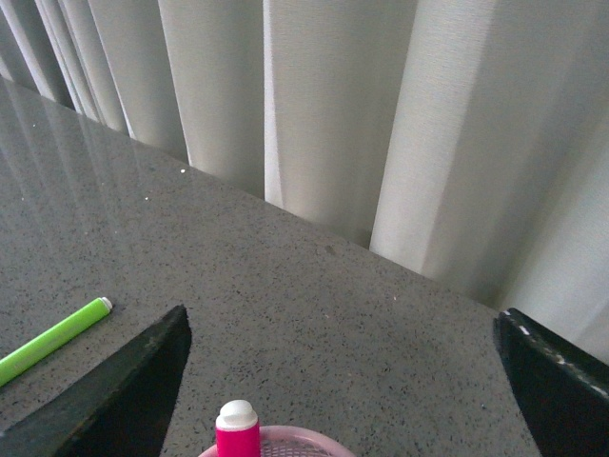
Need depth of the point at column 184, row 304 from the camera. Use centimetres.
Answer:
33.5 centimetres from the camera.
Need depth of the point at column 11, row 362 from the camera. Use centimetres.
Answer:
27.2 centimetres from the camera.
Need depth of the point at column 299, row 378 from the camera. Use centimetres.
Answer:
28.0 centimetres from the camera.
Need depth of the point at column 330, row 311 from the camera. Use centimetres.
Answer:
33.3 centimetres from the camera.
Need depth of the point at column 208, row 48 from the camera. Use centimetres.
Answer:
40.9 centimetres from the camera.
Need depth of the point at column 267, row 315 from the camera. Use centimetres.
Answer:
32.7 centimetres from the camera.
